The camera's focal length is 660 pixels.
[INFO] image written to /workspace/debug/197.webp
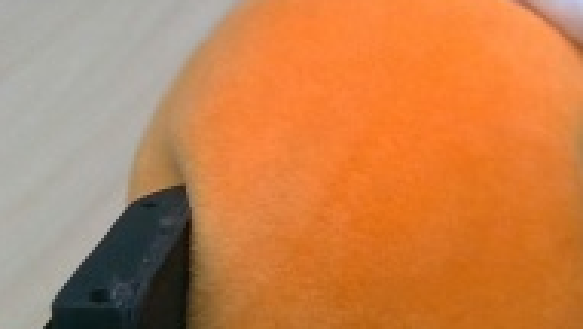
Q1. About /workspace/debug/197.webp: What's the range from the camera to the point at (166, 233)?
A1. Somewhere near 0.082 metres.

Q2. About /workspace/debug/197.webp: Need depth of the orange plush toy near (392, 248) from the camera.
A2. Looks like 0.081 metres.

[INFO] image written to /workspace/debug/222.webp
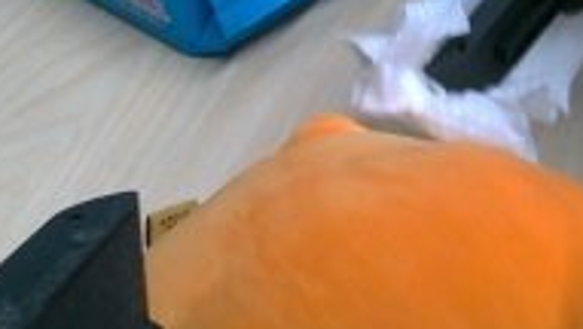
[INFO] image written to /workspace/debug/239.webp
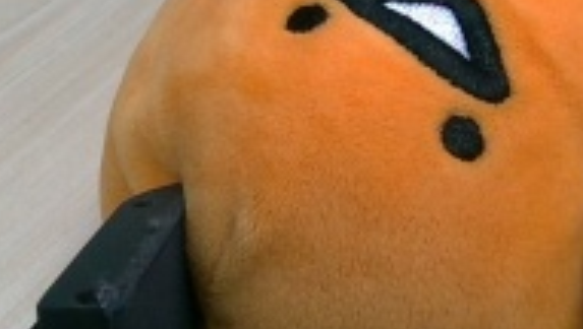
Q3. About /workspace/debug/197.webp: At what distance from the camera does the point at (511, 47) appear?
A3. Roughly 0.094 metres from the viewpoint.

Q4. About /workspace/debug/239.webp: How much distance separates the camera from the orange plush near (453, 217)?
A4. Close to 0.080 metres.

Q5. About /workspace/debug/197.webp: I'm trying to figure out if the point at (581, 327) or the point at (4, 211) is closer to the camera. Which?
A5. The point at (581, 327) is closer to the camera.

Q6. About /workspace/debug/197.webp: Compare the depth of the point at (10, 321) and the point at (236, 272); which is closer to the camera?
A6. I'd say the point at (236, 272).

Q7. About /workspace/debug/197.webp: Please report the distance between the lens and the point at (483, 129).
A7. Around 0.087 metres.

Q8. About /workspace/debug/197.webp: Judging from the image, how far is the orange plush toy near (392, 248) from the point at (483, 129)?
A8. It comes to 0.021 metres.

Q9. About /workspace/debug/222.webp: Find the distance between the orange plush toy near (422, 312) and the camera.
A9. It's about 0.117 metres away.

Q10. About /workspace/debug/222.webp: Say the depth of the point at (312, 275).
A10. 0.125 metres.

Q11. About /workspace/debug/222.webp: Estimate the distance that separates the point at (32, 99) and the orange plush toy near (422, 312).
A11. About 0.219 metres apart.

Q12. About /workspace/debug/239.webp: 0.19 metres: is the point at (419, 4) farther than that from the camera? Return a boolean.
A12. False

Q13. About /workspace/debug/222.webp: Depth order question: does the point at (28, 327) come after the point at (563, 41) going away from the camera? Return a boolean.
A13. False

